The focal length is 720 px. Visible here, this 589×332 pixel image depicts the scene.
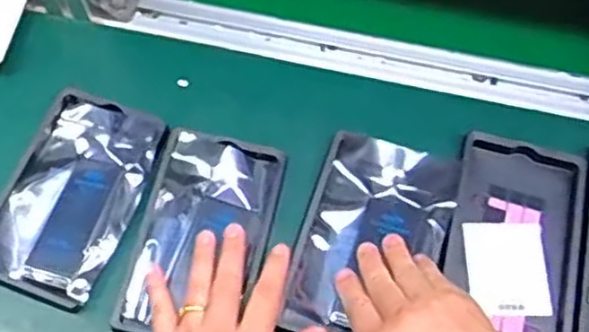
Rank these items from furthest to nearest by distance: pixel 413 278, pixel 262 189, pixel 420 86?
pixel 420 86 > pixel 262 189 > pixel 413 278

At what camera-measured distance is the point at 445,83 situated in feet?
1.980

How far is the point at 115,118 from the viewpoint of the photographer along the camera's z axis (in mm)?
553

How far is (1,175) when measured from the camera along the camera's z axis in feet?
1.778

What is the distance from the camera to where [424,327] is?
43.2cm

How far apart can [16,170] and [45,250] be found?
0.069 m

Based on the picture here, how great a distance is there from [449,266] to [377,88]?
15.4 cm

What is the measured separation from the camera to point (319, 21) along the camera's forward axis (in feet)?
2.053

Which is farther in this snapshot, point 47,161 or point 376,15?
point 376,15

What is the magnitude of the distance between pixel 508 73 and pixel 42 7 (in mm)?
398

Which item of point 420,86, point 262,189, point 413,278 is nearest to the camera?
point 413,278

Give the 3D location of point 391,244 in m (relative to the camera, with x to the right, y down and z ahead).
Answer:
(0.069, 0.056, 0.513)

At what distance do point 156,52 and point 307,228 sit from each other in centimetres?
20.7

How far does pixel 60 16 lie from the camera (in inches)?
23.87

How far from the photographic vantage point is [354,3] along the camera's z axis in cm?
61.9

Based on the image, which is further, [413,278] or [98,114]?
[98,114]

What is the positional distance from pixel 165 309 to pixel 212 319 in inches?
1.47

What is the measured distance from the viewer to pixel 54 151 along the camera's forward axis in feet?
1.796

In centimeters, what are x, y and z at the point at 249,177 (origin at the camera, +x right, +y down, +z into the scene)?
(-3.4, 0.9, 54.6)

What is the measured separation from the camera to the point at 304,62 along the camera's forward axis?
61.4 centimetres

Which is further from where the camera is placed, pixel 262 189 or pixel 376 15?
pixel 376 15

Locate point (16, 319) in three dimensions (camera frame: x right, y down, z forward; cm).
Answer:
(-19.5, 10.8, 49.7)

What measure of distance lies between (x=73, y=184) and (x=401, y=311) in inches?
10.36
